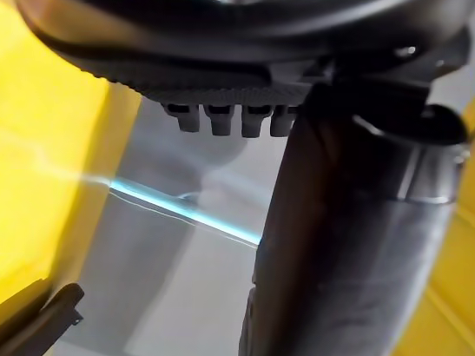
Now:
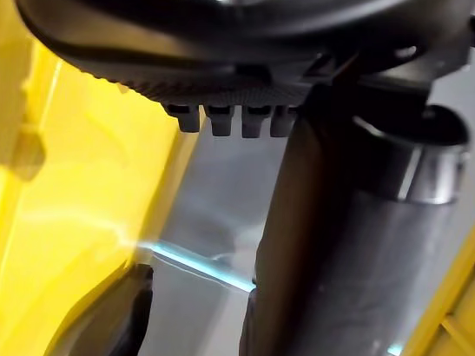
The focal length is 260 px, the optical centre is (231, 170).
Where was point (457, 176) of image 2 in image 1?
on the gripper
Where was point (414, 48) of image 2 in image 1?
on the gripper
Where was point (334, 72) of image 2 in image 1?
on the gripper
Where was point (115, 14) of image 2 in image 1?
on the gripper
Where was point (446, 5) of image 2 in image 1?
on the gripper
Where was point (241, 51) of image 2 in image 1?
on the gripper
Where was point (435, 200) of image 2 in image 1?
on the gripper
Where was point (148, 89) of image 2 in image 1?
on the gripper
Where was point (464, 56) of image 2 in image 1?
on the gripper
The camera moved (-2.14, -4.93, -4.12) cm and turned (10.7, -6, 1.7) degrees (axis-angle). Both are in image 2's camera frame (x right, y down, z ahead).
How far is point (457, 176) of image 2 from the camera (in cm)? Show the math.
Same point in image 1: it moves with the camera, so can't triangulate
Depth by eye ≈ 4.4 cm
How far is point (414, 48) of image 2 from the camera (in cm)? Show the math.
Same point in image 1: it moves with the camera, so can't triangulate
Depth by eye ≈ 4.8 cm
